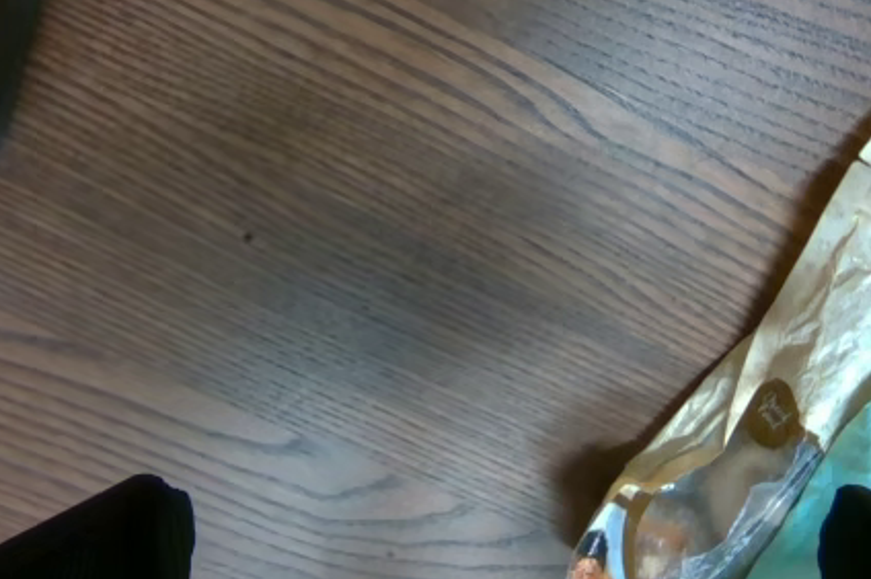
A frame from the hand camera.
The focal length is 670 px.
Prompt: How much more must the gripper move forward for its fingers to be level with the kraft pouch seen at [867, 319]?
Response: 110 mm

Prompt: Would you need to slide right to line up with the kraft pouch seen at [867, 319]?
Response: yes

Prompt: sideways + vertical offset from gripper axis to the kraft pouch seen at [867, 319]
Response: right by 116 mm and down by 30 mm

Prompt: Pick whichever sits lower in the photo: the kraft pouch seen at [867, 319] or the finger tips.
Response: the finger tips

